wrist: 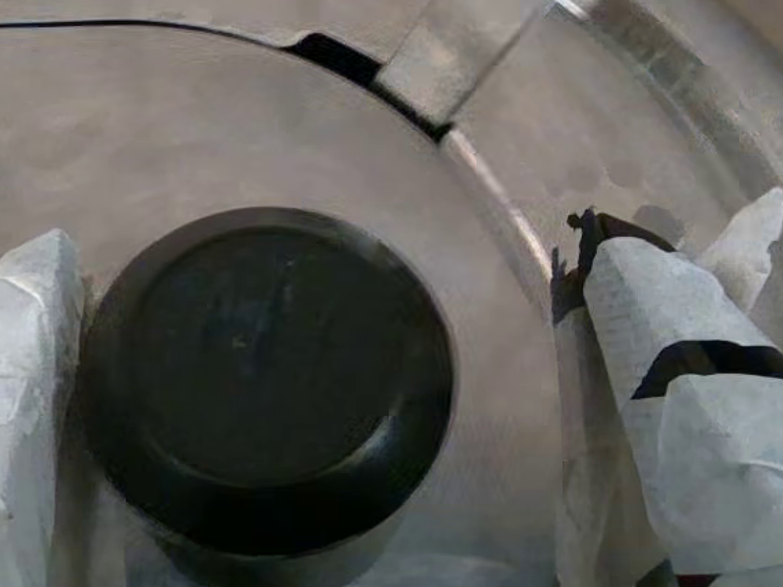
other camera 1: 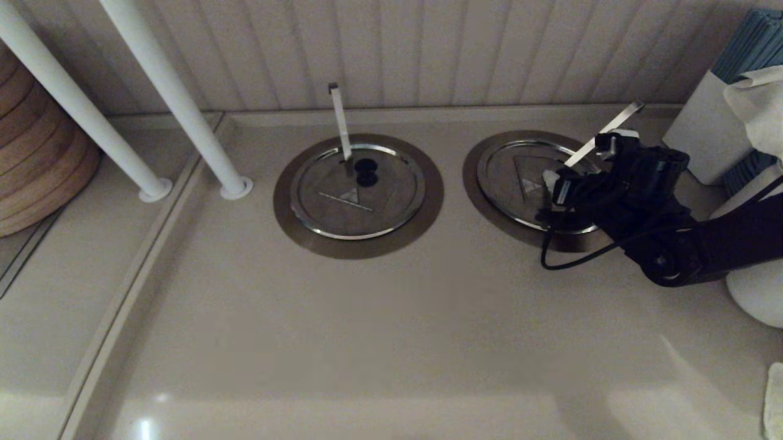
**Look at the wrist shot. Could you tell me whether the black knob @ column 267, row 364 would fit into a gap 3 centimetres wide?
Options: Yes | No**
No

